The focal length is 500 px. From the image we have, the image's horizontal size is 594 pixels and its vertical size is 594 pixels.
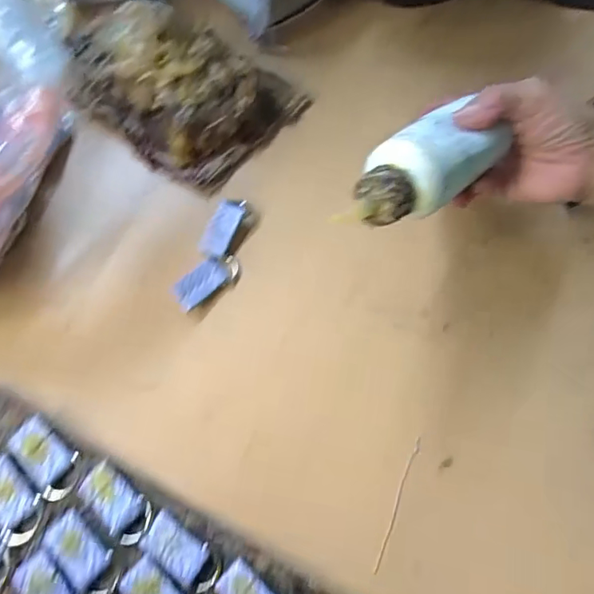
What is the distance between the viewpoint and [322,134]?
0.40 m

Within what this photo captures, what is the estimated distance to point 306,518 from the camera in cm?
30.0

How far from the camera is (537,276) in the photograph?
0.37 metres

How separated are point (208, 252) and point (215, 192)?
47 millimetres

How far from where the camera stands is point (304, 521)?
0.30m

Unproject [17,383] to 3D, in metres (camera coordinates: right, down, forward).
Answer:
(-0.177, 0.055, 0.313)

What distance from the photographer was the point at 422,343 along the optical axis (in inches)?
13.57

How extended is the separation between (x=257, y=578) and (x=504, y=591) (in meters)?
0.15

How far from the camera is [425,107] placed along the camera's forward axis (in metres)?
0.42

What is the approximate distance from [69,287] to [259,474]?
7.05 inches

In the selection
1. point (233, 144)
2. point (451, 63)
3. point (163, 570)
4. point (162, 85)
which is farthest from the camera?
point (451, 63)

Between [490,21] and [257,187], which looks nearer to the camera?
[257,187]

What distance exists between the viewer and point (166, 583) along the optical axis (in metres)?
0.28

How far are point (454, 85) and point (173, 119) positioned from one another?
23.9 centimetres

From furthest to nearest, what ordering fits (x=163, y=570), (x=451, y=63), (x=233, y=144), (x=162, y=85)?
(x=451, y=63) > (x=233, y=144) > (x=162, y=85) > (x=163, y=570)

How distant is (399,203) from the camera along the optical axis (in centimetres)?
25.0

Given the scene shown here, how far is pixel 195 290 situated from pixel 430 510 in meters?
0.20

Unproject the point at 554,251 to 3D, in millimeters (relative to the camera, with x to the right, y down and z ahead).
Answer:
(187, -34, 375)

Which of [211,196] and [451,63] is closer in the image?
[211,196]

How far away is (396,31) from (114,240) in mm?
282

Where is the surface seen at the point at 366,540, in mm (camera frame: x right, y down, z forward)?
(40, 142, 301)

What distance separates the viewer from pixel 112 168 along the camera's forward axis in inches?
14.46

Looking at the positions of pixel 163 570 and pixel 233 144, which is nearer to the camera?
pixel 163 570
